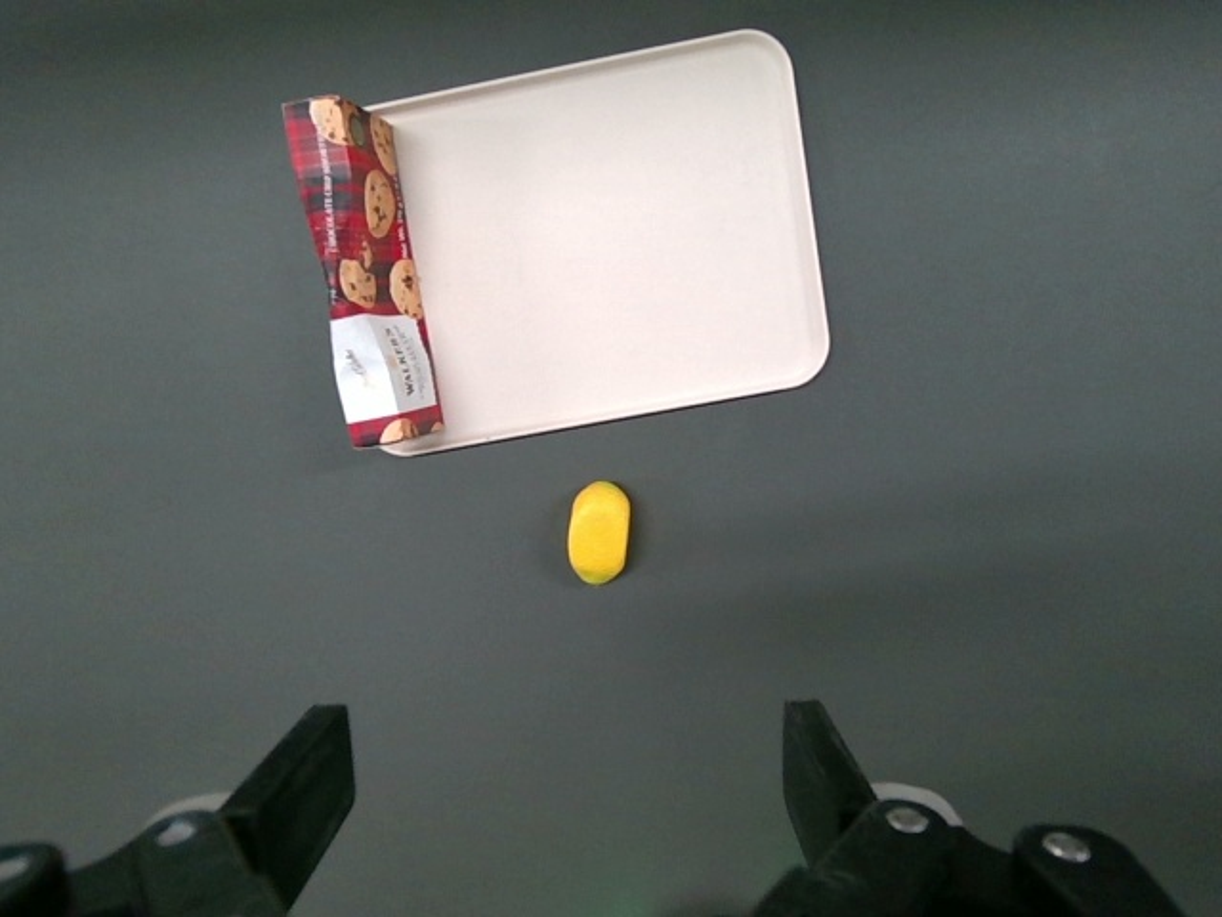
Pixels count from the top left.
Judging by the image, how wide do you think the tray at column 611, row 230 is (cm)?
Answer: 31.1 cm
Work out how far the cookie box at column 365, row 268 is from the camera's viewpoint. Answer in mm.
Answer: 531 mm
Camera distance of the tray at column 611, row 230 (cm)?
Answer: 58.2 cm
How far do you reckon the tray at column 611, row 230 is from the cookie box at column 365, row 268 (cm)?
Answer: 18.9 cm
